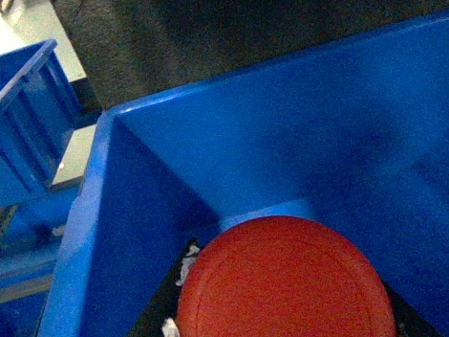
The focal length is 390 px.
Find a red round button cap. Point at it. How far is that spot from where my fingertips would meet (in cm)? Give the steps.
Where the fingertips would meet: pixel (262, 254), depth ~ 10.0 cm
Red round button cap: pixel (283, 303), depth ~ 6.7 cm
Forward = object depth - fingertip depth = 6.7 - 10.0 = -3.3 cm
Right of the fingertips ~ 0.1 cm
Down from the fingertips ~ 0.1 cm
Distance = sqrt(forward**2 + right**2 + down**2) = sqrt((-3.3)**2 + 0.1**2 + 0.1**2) = 3.3 cm
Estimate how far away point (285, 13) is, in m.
0.326
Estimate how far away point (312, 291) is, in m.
0.068
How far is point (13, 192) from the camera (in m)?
0.602
